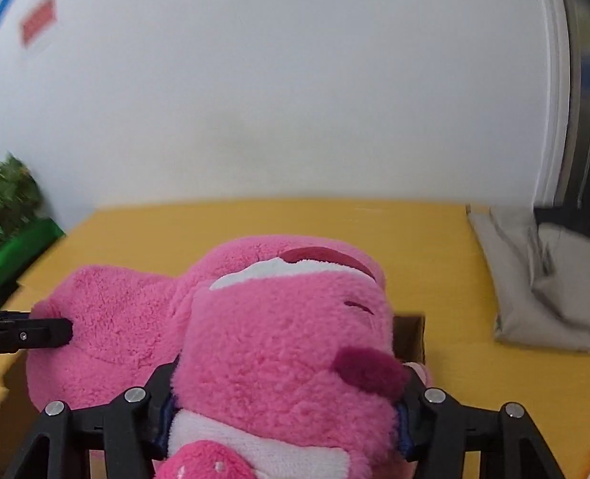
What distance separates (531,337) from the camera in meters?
0.278

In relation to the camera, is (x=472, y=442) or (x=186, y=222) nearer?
(x=472, y=442)

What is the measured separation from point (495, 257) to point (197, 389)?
1.556 ft

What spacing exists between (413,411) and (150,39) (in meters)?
0.790

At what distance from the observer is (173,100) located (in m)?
0.606

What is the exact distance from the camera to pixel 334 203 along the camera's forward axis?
653mm

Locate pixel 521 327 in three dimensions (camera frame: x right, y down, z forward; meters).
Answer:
(0.296, 0.107, 0.285)

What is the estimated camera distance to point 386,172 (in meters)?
0.631

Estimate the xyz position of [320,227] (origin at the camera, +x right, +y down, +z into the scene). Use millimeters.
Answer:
(49, -24, 571)

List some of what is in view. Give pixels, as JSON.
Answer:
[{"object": "plant", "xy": [4, 200]}]

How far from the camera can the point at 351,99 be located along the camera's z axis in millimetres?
555

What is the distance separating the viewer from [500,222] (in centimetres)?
46.8

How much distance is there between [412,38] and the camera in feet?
1.484

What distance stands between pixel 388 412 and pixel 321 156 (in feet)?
2.013

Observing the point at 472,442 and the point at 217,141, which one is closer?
the point at 472,442

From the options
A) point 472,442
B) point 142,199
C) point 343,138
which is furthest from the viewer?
point 142,199

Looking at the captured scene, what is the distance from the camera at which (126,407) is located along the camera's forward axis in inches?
2.46

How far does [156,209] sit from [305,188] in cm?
41.5
